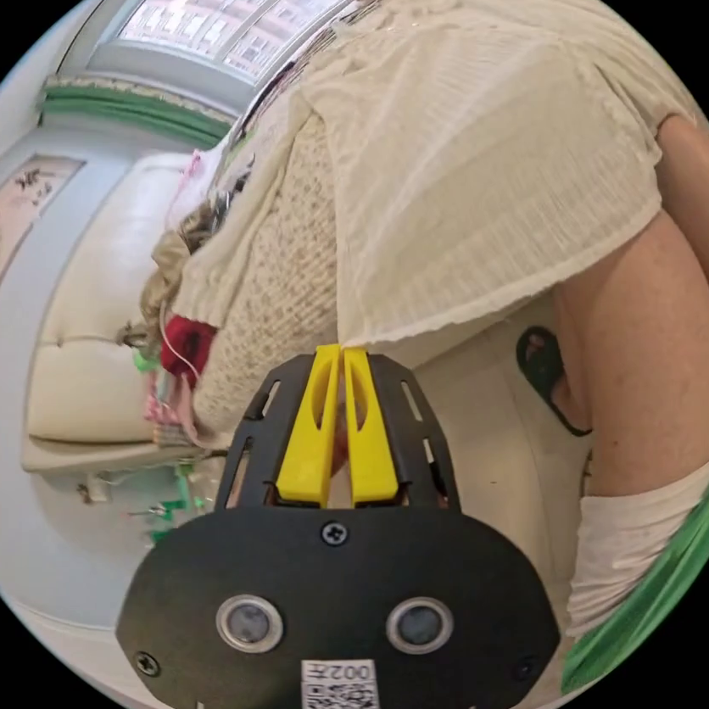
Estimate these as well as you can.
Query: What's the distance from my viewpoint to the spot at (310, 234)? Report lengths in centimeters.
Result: About 21.7cm.
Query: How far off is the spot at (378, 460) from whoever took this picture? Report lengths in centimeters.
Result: About 7.0cm.
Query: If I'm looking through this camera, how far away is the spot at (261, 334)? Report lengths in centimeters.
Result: It's about 28.4cm away.
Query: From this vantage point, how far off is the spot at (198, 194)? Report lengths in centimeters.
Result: About 83.2cm from the camera.
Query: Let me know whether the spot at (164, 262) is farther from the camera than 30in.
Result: no
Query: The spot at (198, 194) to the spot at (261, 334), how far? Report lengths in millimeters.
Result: Looks like 1107mm.
